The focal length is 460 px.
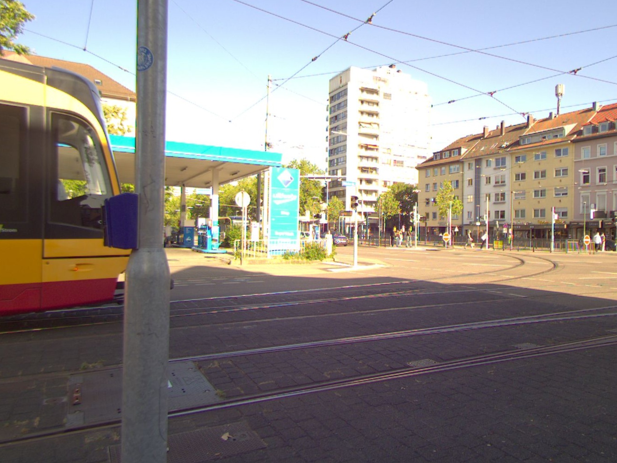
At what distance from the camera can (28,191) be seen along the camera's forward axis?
19.1 feet

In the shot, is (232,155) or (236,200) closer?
(236,200)

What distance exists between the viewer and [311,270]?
53.2 ft

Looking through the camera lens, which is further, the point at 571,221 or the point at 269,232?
the point at 571,221

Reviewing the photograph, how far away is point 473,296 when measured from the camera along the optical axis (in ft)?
29.8

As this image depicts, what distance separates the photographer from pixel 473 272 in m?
14.4

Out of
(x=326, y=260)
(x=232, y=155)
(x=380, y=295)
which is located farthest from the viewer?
(x=232, y=155)

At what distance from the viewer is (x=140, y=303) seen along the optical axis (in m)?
8.25

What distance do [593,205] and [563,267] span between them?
50.1 meters

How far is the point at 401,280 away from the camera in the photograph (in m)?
11.8

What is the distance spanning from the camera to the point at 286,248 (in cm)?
1917

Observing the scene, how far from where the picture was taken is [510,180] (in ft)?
229

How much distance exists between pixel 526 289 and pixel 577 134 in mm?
59463

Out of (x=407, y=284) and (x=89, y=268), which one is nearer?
(x=89, y=268)

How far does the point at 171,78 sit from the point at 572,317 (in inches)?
287

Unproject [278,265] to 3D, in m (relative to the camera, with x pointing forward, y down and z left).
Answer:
(17.20, 1.22, 1.08)

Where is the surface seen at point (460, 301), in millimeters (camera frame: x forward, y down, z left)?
(8369, 1274, -2857)

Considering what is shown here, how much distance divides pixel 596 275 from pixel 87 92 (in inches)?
551

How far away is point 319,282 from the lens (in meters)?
11.8

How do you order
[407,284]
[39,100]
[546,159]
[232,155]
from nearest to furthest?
[39,100] → [407,284] → [232,155] → [546,159]

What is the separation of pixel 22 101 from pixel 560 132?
6986cm

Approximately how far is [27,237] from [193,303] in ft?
10.0

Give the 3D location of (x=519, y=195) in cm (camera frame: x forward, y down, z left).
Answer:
(6840, -536, -3273)
